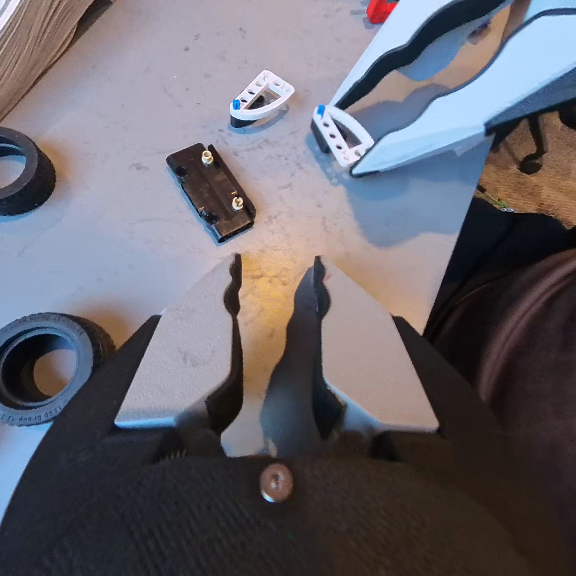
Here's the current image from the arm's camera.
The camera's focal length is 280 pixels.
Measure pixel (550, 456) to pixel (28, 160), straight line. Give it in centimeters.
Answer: 31.4
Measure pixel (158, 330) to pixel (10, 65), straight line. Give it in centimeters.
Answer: 17.6
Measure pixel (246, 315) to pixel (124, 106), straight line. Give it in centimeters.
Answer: 14.5
